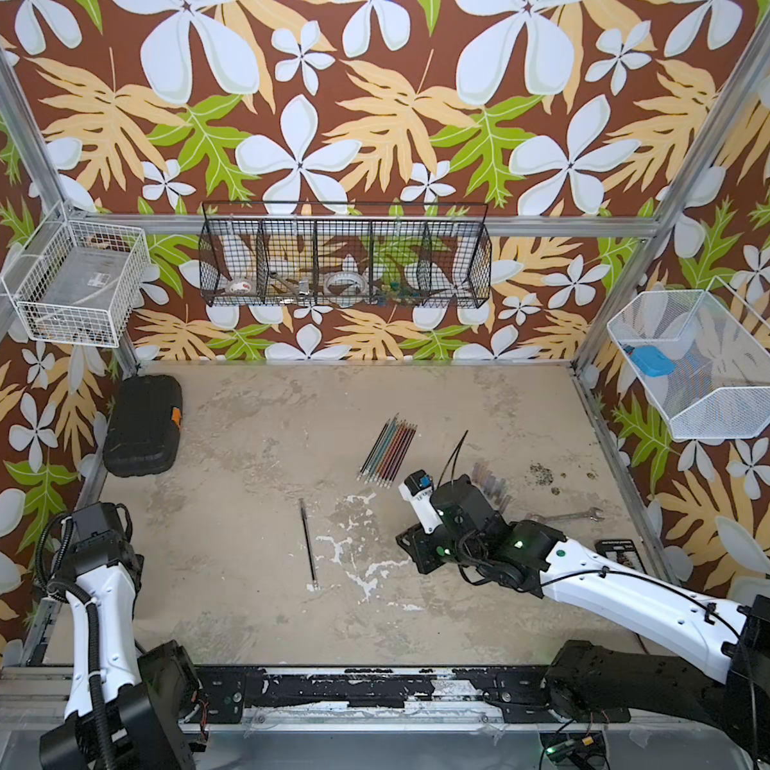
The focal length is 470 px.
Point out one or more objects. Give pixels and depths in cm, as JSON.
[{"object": "white wire basket", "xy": [68, 299], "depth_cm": 83.0}, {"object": "black plastic tool case", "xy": [144, 429], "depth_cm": 101.9}]
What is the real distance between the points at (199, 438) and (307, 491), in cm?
29.1
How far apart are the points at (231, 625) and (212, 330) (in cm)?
69.6
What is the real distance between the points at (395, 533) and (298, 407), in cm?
38.9
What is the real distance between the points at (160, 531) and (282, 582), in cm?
27.2
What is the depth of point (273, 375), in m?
1.211
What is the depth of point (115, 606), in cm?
50.7
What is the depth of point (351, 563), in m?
0.898
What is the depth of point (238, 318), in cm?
116.1
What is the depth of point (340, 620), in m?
0.835
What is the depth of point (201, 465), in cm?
103.9
